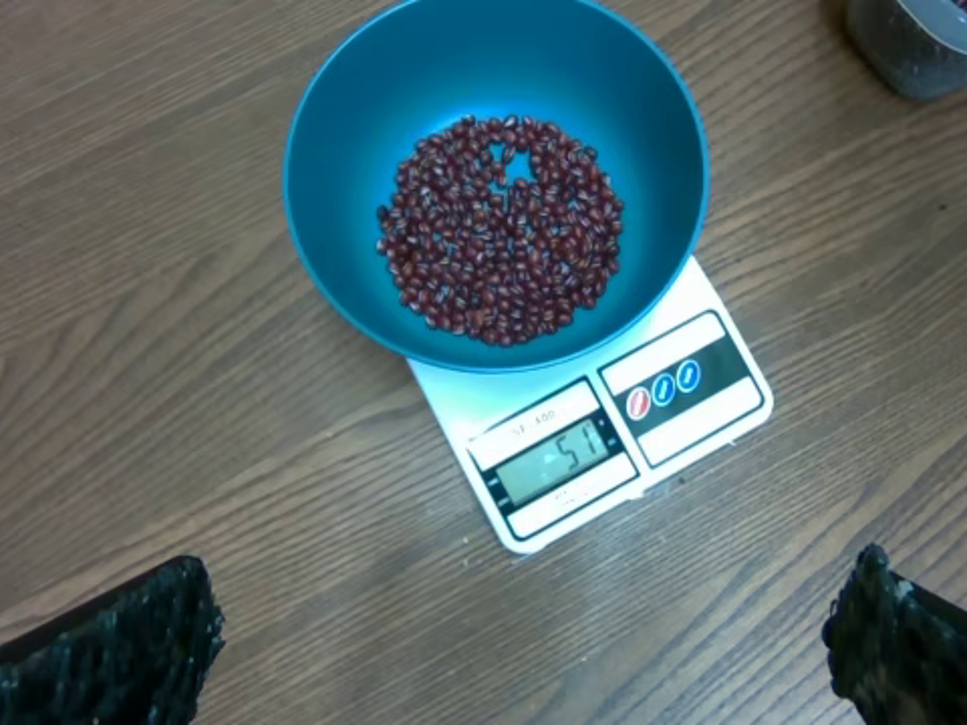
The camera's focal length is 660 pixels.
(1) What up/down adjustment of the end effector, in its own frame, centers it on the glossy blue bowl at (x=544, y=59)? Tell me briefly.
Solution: That's 66 mm up, gripper frame.
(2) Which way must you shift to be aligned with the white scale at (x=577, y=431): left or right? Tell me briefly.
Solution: Right!
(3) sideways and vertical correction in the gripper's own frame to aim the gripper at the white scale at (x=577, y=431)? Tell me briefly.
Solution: Move the gripper 20 mm right and 97 mm down.
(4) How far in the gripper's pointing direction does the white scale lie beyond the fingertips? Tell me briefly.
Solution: About 201 mm, forward only.
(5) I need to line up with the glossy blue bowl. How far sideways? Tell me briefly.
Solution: I'd say 4 mm right.
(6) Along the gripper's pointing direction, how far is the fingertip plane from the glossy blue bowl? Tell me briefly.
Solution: 266 mm.
